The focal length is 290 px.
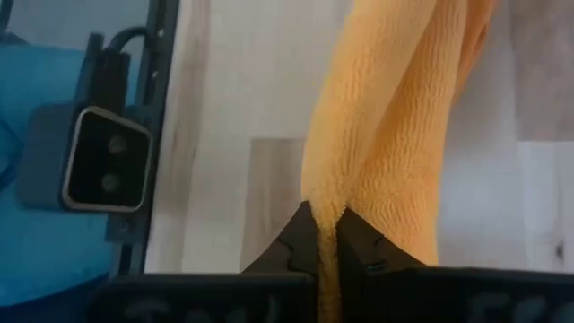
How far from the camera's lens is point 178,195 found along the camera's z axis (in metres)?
0.16

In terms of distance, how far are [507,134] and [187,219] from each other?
0.16 metres

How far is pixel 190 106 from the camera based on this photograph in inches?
6.46

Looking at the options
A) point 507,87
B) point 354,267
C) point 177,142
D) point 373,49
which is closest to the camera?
point 354,267

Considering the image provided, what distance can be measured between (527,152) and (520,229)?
3.4 cm

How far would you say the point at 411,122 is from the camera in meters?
0.11

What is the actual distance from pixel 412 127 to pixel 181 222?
0.12 m

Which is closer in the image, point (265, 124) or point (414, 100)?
point (414, 100)

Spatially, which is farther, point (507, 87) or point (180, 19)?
point (180, 19)

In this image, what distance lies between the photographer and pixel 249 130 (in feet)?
0.51

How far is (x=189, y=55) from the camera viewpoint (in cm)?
17.0

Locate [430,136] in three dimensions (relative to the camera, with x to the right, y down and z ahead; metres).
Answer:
(0.055, -0.010, 0.111)

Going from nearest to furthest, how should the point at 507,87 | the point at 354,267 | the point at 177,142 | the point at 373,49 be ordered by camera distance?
the point at 354,267 → the point at 373,49 → the point at 507,87 → the point at 177,142

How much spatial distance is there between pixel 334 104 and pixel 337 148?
1.8cm

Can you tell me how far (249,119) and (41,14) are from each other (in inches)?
7.07

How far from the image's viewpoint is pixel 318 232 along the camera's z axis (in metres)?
0.09

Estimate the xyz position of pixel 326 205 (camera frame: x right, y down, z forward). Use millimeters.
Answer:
(13, 14, 94)

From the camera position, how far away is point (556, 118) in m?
0.13

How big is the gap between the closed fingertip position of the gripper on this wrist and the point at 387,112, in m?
0.05

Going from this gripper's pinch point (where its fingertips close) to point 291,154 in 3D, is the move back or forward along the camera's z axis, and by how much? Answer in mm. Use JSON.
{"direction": "forward", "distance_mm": 40}

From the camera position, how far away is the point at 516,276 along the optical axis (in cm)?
3.5

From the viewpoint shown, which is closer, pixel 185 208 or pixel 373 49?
pixel 373 49

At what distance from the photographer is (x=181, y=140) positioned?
16.2 cm

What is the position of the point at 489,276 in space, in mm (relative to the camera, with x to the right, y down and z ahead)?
(24, 14, 35)

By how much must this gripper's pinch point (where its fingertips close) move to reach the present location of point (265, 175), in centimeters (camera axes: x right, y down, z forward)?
(-2.2, -1.2, 4.1)

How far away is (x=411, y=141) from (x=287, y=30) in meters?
0.09

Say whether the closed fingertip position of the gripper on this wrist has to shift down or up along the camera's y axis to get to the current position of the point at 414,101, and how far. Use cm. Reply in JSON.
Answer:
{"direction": "up", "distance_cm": 4.2}
